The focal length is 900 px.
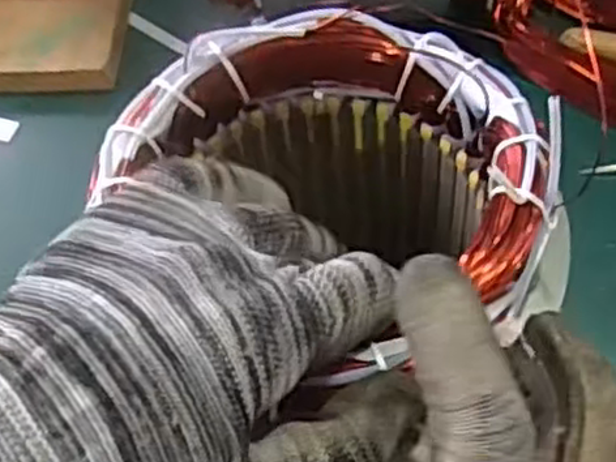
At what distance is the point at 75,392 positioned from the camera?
0.201 m

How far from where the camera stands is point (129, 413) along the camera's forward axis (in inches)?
7.87

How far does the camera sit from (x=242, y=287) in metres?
0.215

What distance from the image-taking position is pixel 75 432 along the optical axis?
19.7cm

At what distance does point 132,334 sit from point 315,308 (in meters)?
0.042

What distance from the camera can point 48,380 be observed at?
203 millimetres

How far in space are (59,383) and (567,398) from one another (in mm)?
113

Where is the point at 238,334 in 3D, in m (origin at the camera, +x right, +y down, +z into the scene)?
(-0.015, 0.024, 0.207)

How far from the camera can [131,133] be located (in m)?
0.288

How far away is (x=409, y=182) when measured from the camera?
1.127 feet

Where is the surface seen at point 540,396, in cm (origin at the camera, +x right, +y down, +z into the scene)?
(5.7, 4.0, 21.1)

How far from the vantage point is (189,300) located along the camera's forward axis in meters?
0.212

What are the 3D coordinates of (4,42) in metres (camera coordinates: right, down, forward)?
(-0.168, -0.106, 0.543)

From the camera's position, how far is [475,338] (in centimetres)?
19.1

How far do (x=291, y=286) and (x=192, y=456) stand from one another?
0.046 metres
